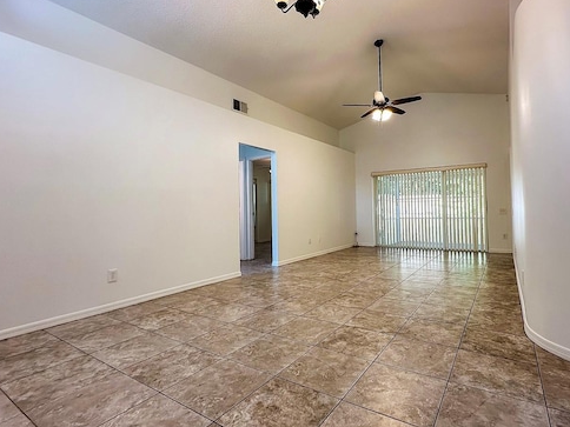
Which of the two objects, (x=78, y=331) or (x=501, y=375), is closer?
(x=501, y=375)

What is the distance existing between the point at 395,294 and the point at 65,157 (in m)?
3.92

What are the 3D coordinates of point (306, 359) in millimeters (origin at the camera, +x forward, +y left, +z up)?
(2161, -174, -1036)

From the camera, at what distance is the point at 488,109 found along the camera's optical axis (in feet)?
20.6

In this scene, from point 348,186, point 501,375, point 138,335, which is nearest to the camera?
point 501,375

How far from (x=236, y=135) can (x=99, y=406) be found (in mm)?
3967

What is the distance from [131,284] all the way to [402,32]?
16.3ft

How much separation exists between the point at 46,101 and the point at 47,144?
42 cm

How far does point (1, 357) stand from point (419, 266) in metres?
5.32

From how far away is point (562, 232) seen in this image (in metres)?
1.84

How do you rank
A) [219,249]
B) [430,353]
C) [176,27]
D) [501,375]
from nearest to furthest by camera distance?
[501,375]
[430,353]
[176,27]
[219,249]

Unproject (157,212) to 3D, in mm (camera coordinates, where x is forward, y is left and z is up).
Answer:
(3975, 1580, 30)

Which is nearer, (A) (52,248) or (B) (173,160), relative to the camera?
(A) (52,248)

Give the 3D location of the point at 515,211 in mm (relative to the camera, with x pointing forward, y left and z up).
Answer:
(4018, -3408, 38)

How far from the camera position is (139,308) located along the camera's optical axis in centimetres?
359

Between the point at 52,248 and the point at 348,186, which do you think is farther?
the point at 348,186

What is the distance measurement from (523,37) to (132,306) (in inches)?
185

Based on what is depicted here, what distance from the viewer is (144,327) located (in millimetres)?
3001

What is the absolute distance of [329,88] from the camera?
610 centimetres

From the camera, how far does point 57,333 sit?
3.00 metres

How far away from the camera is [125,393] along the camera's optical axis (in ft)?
6.35

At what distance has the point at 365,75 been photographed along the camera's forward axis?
5.72 meters

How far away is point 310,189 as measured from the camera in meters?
6.65
